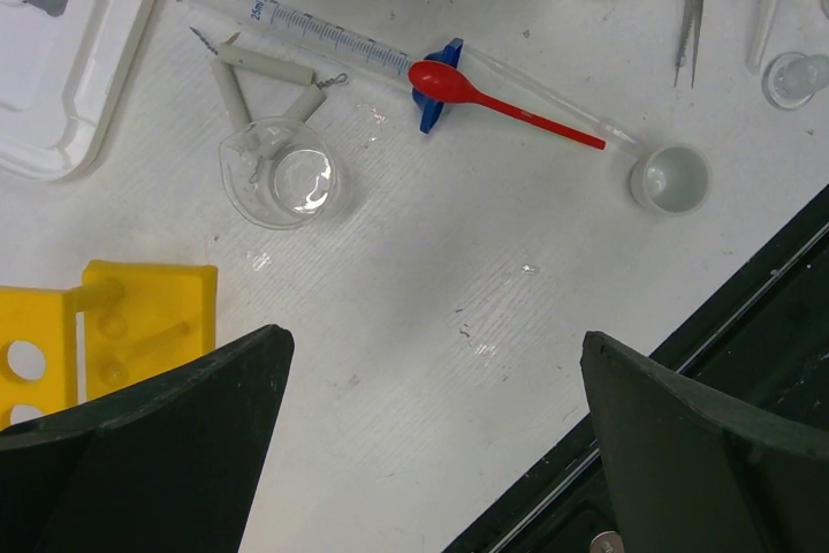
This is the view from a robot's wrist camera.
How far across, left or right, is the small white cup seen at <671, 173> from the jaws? Right: 15.0 cm
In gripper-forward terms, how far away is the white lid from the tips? Around 20.5 cm
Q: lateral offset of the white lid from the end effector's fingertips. Left: 23.9 cm
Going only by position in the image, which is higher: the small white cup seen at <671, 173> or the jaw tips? The small white cup seen at <671, 173>
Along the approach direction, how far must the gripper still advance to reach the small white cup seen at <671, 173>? Around 18.6 cm
